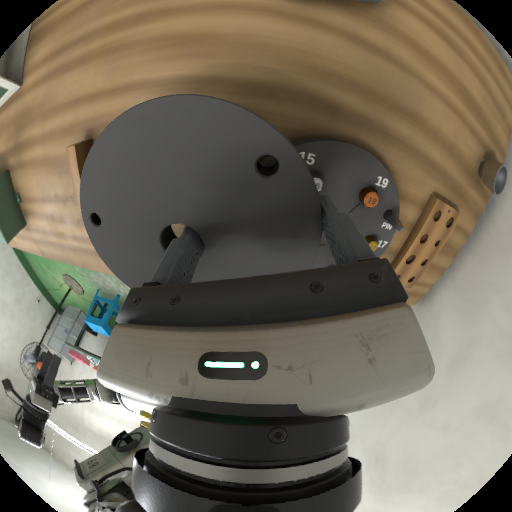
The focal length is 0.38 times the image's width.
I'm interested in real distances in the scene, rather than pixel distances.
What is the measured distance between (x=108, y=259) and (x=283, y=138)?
18.8 centimetres

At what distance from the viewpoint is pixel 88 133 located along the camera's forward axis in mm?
148

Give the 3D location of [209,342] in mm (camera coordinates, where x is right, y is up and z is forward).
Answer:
(-13, -25, 51)

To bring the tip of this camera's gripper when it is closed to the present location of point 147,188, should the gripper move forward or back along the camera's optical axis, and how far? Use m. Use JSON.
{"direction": "back", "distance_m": 0.038}

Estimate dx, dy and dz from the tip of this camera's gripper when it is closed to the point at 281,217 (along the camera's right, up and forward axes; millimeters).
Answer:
(14, -6, -24)

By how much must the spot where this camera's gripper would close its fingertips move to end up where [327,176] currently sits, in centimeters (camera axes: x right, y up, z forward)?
(6.9, 4.7, 2.5)

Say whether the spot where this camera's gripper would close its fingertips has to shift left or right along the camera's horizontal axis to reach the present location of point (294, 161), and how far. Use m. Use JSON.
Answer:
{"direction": "right", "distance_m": 0.020}

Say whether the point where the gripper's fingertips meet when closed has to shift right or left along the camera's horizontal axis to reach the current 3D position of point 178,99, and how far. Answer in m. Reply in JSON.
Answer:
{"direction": "left", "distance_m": 0.044}

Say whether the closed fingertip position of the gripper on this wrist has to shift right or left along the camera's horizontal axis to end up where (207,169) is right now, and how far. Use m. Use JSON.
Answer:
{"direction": "left", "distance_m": 0.031}

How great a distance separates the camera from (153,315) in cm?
6.3

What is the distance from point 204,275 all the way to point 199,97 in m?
0.134

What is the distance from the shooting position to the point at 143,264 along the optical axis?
0.521ft

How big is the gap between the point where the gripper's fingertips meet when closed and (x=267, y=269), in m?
0.044

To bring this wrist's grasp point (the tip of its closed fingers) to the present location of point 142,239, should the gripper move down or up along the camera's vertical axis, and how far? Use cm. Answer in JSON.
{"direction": "down", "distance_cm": 1.8}

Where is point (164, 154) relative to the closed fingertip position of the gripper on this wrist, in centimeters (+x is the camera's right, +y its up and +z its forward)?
(-5.7, 2.9, -5.2)

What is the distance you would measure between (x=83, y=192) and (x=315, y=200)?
17.9 centimetres

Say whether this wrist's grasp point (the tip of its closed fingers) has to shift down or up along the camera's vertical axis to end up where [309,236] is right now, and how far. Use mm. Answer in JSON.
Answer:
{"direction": "down", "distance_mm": 18}

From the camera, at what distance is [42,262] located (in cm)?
156.2

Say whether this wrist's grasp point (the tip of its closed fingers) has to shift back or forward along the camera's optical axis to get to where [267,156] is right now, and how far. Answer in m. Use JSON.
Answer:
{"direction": "forward", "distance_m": 0.036}

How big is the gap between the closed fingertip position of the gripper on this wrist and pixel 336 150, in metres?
0.101
